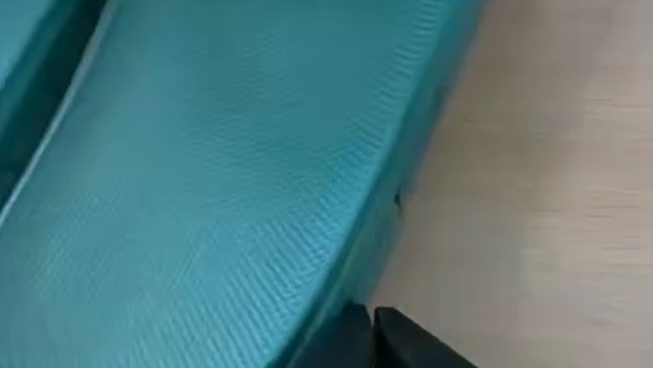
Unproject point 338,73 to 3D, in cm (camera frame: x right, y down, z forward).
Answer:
(0.2, -2.2, 11.4)

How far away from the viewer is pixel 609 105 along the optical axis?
126 millimetres

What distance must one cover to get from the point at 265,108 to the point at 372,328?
5.1 centimetres

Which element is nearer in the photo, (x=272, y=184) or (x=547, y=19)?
(x=272, y=184)

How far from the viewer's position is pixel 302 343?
9.2cm

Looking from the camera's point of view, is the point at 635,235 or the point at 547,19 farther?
the point at 547,19

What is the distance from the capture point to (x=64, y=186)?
11.9 centimetres

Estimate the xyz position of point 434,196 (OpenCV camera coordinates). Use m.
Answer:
(0.025, 0.003, 0.128)

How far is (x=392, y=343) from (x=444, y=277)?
3.9 centimetres

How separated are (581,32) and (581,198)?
0.144ft

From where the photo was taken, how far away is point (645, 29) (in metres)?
0.132

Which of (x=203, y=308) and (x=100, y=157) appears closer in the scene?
(x=203, y=308)

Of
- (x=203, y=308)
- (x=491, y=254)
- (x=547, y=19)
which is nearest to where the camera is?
(x=203, y=308)

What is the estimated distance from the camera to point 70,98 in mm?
131

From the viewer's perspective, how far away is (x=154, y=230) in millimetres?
108

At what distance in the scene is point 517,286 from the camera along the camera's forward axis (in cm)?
11.4

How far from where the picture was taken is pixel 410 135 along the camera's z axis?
0.358 ft

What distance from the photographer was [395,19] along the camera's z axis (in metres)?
0.115

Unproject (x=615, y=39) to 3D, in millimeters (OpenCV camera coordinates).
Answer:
(68, -34, 133)

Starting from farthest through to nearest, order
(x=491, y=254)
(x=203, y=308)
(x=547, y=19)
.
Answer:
1. (x=547, y=19)
2. (x=491, y=254)
3. (x=203, y=308)

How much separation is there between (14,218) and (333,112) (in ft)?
0.238

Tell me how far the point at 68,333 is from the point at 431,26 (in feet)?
0.302

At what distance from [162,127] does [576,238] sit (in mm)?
92
